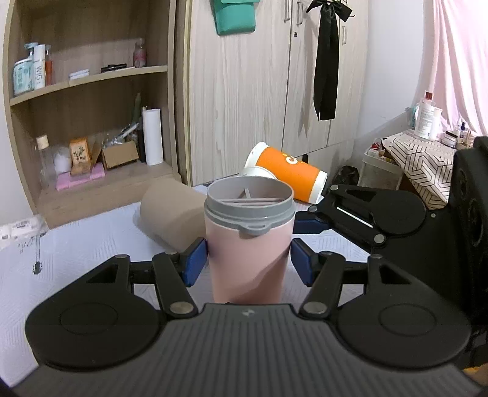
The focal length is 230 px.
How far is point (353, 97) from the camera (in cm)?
112.2
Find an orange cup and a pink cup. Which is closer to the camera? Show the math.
Orange cup: pixel (307, 180), depth ≈ 36.9 cm
Pink cup: pixel (249, 213), depth ≈ 11.9 cm
Compare the depths: 11.9 < 36.9
Answer: pink cup
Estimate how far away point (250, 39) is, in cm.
58.0
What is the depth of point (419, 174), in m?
0.527
